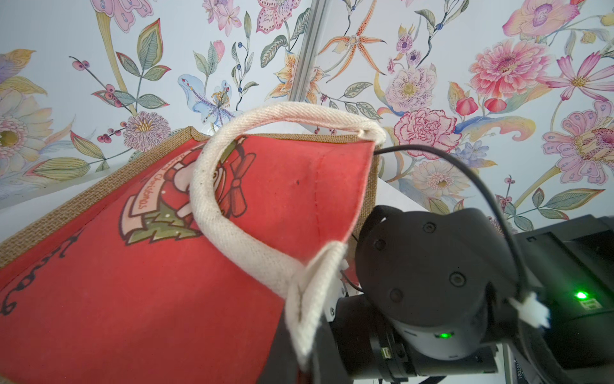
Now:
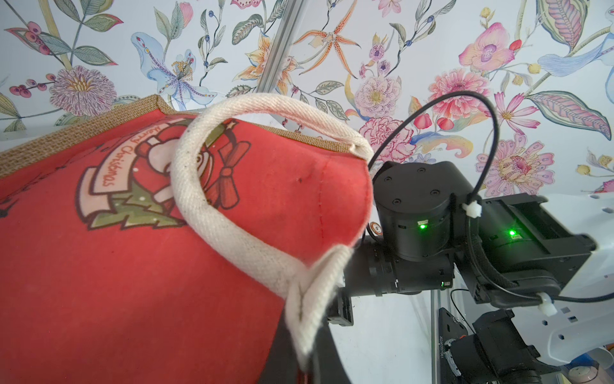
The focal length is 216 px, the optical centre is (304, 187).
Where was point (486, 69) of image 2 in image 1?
[542, 34]
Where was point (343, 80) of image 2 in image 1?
[371, 79]
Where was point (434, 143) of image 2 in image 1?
[484, 128]
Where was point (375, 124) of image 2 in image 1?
[411, 117]
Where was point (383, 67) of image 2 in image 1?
[413, 58]
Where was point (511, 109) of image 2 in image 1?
[583, 73]
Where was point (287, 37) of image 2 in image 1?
[311, 50]
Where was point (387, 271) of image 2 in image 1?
moved
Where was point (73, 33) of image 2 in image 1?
[136, 86]
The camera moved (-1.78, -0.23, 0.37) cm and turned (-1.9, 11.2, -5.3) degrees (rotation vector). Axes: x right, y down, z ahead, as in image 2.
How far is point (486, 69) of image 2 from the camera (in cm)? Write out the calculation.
Match in image 1: (542, 34)
Lens distortion: small, but non-square pixels can throw off triangulation
Depth ≈ 48.3 cm
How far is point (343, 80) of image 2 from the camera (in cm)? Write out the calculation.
Match in image 1: (371, 79)
Lens distortion: small, but non-square pixels can throw off triangulation
Depth ≈ 63.2 cm
